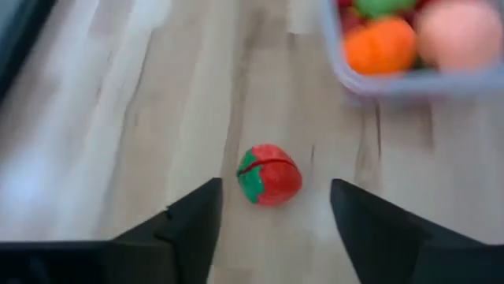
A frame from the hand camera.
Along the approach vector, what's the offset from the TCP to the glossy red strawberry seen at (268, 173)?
62 mm
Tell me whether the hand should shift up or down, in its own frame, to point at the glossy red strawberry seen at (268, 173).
down
